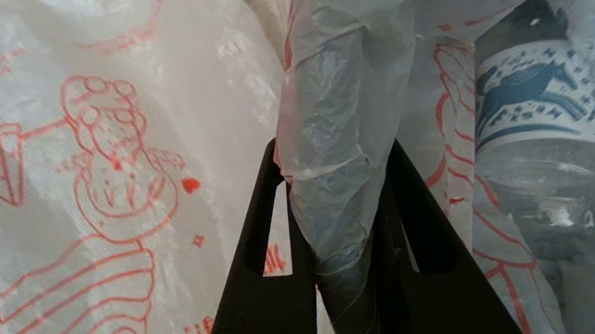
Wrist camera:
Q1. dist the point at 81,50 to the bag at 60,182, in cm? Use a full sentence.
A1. In the real scene, the point at 81,50 and the bag at 60,182 are separated by 12.2 cm, point to point.

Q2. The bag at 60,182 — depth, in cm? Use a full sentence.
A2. Seen from the camera, the bag at 60,182 lies at a depth of 38.4 cm.

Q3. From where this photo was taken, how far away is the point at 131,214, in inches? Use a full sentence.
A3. Relative to the camera, the point at 131,214 sits at a depth of 14.2 in.

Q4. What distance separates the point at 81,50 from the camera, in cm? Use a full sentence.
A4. Relative to the camera, the point at 81,50 sits at a depth of 40.6 cm.

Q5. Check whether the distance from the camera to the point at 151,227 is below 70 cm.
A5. yes

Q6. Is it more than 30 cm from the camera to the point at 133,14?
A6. yes

